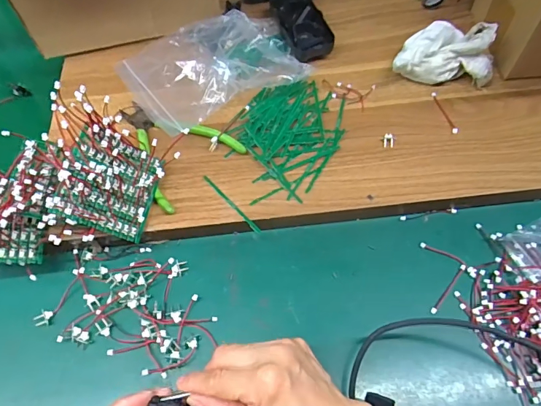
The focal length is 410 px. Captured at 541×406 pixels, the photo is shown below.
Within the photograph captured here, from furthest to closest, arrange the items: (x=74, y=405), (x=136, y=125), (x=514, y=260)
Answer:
(x=136, y=125)
(x=514, y=260)
(x=74, y=405)

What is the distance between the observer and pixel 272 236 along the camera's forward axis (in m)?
0.415

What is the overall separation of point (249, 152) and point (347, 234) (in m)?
0.131

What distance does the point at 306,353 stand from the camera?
1.008ft

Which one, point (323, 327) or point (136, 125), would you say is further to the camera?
point (136, 125)

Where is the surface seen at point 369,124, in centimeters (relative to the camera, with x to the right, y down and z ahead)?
(10.7, -8.5, 44.8)

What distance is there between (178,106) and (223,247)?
6.53 inches

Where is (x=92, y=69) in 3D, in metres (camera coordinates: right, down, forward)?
(-0.220, -0.165, 0.510)

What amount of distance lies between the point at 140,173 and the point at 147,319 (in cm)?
13.6

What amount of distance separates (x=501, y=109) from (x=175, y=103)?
35.9 centimetres

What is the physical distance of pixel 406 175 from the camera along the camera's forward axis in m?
0.416

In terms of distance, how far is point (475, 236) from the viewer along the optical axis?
0.410 meters

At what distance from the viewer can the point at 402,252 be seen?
1.328 ft

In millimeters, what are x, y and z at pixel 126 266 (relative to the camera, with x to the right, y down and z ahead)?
(-142, 63, 407)

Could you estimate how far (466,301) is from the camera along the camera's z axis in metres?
0.379

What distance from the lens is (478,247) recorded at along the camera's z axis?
403 millimetres

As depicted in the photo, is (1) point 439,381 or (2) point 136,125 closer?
(1) point 439,381

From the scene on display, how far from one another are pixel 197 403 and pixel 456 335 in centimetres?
23.0

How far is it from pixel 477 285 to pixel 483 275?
1.1 centimetres

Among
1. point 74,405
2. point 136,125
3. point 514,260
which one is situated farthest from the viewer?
point 136,125

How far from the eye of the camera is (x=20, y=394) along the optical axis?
0.357 m

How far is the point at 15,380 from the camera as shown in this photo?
36.2cm

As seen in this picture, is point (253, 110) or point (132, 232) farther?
point (253, 110)
